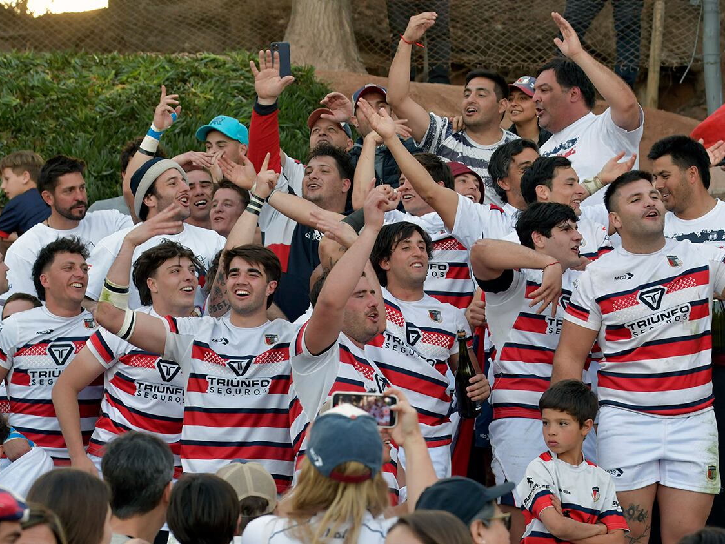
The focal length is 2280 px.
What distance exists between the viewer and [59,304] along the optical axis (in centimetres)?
1279

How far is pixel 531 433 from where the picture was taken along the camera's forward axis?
11.7 meters

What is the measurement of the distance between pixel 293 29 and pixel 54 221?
12.5 metres

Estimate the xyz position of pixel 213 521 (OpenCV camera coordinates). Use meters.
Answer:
(-0.51, 0.85, 7.80)

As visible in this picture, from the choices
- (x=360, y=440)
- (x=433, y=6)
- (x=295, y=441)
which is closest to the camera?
(x=360, y=440)

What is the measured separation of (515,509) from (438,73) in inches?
549

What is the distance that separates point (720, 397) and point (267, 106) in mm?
4490

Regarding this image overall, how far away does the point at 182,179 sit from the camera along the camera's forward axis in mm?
14794

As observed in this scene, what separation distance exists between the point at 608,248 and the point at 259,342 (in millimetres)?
2324

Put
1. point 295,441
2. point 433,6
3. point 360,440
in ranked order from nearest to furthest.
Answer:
1. point 360,440
2. point 295,441
3. point 433,6

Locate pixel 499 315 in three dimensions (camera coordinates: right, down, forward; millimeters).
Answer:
(731, 234, 12174)

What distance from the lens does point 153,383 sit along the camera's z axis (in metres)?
11.9

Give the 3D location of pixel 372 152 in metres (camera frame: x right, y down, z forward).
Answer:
(0.06, -0.75, 14.26)

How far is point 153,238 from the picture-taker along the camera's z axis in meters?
14.1

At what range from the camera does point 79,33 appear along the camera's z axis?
29.2m

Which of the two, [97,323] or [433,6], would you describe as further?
[433,6]

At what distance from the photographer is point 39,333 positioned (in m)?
12.6

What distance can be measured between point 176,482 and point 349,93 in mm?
16888

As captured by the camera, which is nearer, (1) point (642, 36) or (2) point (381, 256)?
(2) point (381, 256)

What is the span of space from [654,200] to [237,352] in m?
2.24

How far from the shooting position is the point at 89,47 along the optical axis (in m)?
29.1

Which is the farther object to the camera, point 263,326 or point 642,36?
point 642,36

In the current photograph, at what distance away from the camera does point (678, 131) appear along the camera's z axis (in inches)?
975
